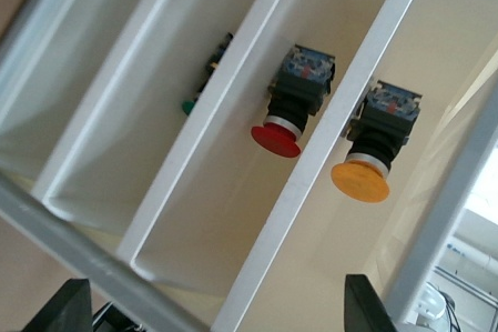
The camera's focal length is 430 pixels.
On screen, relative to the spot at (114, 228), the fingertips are lower.
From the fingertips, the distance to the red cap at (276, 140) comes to 6in.
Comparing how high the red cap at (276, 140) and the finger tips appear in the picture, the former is higher.
